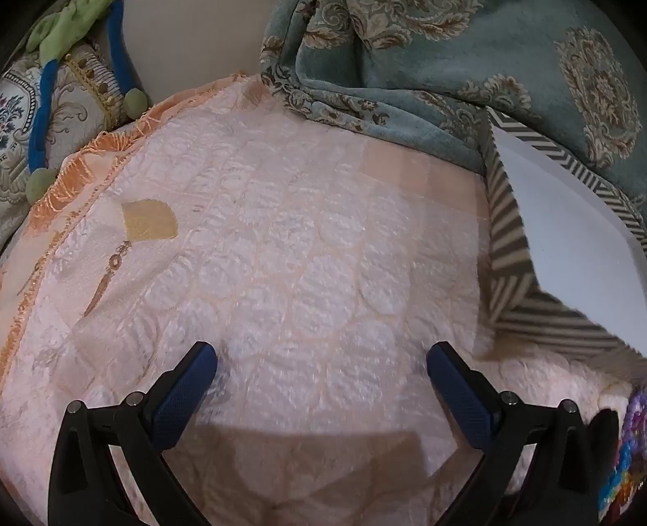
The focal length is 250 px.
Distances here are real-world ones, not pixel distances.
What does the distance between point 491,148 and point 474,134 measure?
93 mm

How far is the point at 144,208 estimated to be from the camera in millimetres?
155

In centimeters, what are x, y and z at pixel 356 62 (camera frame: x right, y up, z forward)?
(3.9, 23.5, 22.8)

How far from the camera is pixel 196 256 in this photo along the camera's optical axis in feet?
0.427

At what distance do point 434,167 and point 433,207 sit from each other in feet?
0.187

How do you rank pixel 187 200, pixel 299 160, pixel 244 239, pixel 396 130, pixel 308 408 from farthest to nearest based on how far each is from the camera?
pixel 396 130
pixel 299 160
pixel 187 200
pixel 244 239
pixel 308 408

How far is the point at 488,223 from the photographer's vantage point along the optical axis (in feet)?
0.484

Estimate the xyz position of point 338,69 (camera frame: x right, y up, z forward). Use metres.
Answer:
(0.018, 0.225, 0.233)

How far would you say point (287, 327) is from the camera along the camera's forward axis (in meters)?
0.104

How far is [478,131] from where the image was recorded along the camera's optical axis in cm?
19.5

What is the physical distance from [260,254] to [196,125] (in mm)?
188

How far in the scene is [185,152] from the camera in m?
0.188

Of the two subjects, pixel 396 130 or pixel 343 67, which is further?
pixel 343 67

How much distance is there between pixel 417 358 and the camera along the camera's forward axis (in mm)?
96

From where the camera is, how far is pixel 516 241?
86 millimetres

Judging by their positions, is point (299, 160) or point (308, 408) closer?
point (308, 408)

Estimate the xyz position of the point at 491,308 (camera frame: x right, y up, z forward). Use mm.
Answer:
(78, -21, 98)

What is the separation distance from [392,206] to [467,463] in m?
0.144

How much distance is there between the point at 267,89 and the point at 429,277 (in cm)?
26.6

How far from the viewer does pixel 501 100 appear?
0.603 feet

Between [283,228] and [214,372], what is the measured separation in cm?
8.2

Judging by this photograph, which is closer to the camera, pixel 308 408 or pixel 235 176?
pixel 308 408

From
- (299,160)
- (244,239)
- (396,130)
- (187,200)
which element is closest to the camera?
(244,239)
